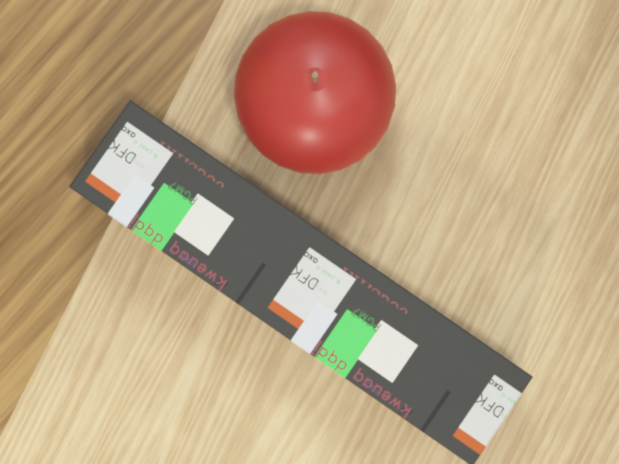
The 3D distance between the spot at pixel (441, 392) and the box seen at (301, 282) comes to 73 mm.
The box seen at (301, 282) has a depth from the camera of 602 mm.
The spot at pixel (463, 431) appears at a camera distance of 597 mm.
